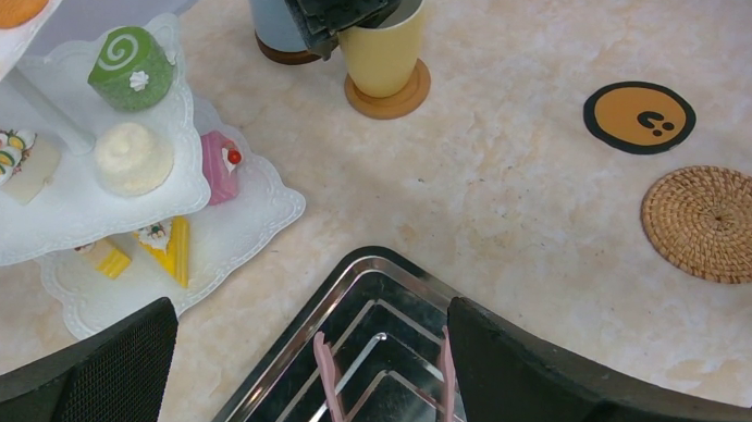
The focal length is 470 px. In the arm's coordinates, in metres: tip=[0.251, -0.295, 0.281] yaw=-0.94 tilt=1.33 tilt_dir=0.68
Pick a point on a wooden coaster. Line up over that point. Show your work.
Wooden coaster: pixel (702, 213)
Where the gripper would land: (371, 413)
Offset right in the image ≈ 0.287 m
Offset up in the image ≈ 0.152 m
Image right, in the arm's axes = (cos(yaw), sin(yaw)) = (cos(-0.94), sin(-0.94)) = (0.590, -0.808)
Image up, in the arm's axes = (-sin(yaw), cos(yaw)) = (0.808, 0.590)
Move = offset right × image right + offset up × image up = 0.287 × (0.590, -0.808) + 0.152 × (0.808, 0.590) = (0.292, -0.142) m
New position = tip + move = (0.251, -0.295) + (0.292, -0.142) = (0.543, -0.437) m
Distance to move = √(0.292² + (-0.142)²) = 0.325 m
Lined up to begin with (within 0.02 m)? 0.325 ≥ 0.02, so no
